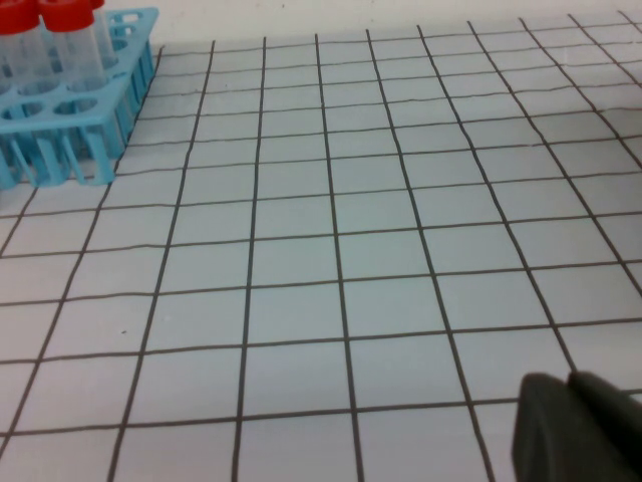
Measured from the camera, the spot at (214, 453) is 0.249 m away.
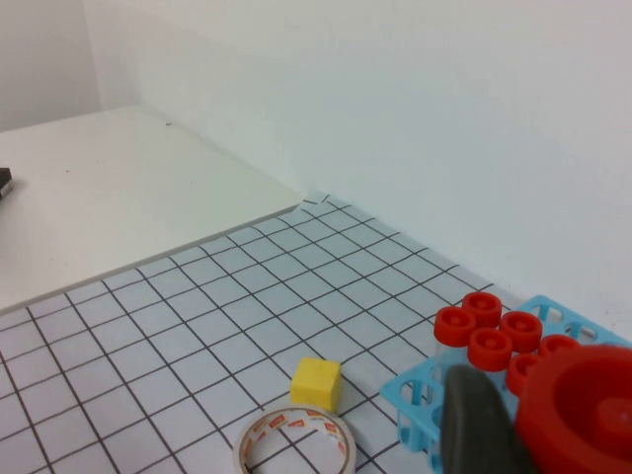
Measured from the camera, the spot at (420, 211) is 0.718 m away.
